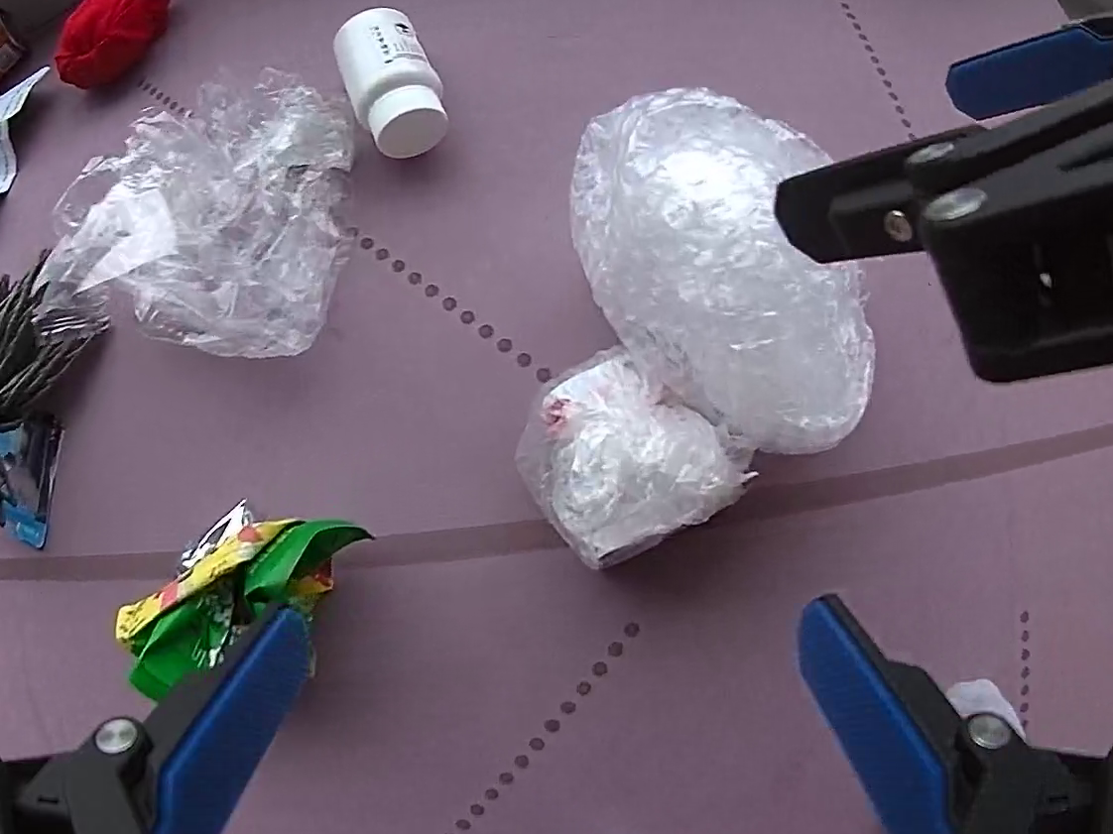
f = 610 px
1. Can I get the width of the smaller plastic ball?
0.063 m
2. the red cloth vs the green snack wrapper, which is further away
the red cloth
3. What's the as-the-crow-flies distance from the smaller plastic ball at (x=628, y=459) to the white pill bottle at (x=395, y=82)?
0.196 m
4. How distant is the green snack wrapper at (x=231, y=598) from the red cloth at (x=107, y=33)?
0.373 m
